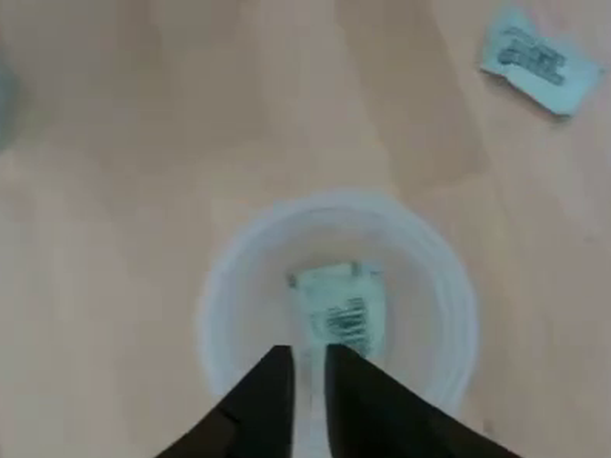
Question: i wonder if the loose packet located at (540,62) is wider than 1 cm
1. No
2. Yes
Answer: 2.

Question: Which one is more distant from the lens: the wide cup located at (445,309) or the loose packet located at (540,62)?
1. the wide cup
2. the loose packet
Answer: 2.

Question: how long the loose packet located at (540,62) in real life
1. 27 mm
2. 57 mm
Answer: 2.

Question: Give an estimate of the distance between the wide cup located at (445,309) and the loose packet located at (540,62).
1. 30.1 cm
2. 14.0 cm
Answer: 2.

